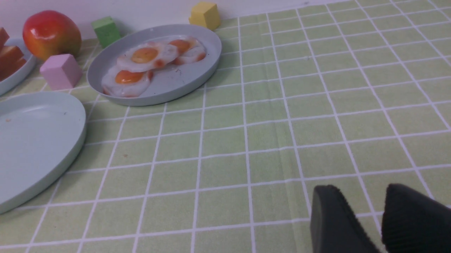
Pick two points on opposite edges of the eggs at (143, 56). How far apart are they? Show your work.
Physical size ≈ 8.6 cm
Edges: (116, 62), (177, 50)
Size in the image = √((177 - 116)² + (62 - 50)²) = 62 px
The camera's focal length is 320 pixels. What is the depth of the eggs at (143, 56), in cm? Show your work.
Depth = focal length × physical size / size in the image = 320 × 8.6 / 62 = 44.4 cm
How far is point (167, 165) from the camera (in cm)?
32.2
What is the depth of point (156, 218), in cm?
28.0
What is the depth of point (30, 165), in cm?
34.8
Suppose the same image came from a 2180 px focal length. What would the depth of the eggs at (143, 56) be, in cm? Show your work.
Depth = focal length × physical size / size in the image = 2180 × 8.6 / 62 = 302.4 cm
